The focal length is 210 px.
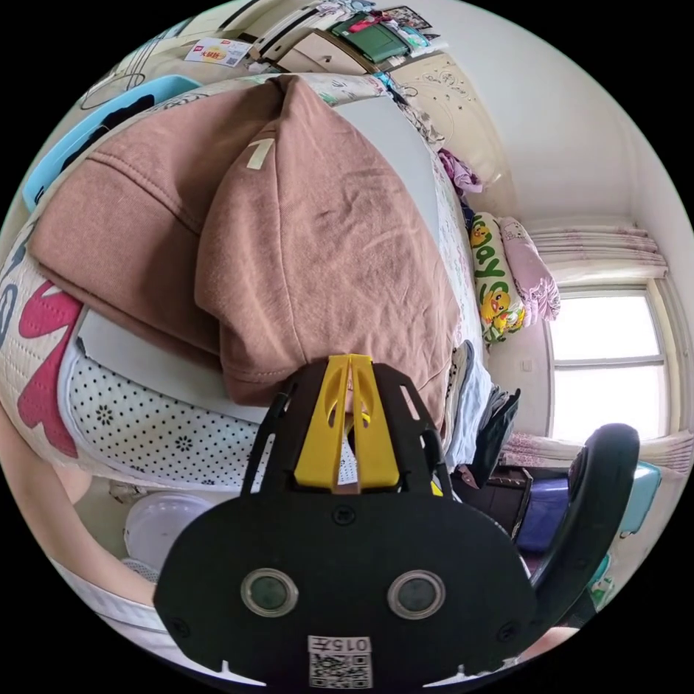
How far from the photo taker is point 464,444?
1.811ft

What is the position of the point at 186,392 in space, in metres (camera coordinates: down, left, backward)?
(0.027, 0.097, -0.102)

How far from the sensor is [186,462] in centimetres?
9.9

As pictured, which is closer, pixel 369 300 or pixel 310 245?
pixel 310 245

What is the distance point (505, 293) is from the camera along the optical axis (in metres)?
1.08

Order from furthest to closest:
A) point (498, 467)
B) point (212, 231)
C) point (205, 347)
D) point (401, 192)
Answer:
point (498, 467) → point (401, 192) → point (205, 347) → point (212, 231)

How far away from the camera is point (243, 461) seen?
13.0 centimetres

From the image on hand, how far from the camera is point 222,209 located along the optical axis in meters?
0.09

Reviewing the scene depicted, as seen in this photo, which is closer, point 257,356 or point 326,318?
point 257,356

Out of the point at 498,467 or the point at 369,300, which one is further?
the point at 498,467

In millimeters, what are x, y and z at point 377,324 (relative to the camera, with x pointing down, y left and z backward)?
(-24, -33, -222)

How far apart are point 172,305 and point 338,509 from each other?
0.12 m

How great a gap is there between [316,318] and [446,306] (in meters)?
0.40

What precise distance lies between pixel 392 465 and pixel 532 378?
193.8 centimetres

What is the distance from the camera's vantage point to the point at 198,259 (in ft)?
0.28

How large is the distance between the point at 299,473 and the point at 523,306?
1.61 meters

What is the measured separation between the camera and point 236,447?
0.13 metres

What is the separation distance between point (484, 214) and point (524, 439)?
1812mm

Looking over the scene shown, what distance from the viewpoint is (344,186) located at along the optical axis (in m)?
0.20

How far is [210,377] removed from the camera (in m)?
0.11

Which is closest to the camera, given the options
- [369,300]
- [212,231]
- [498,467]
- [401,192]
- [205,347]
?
[212,231]

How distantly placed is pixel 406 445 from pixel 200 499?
16.0 centimetres

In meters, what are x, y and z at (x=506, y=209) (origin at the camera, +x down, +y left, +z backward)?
(-1.536, -1.744, -1.564)
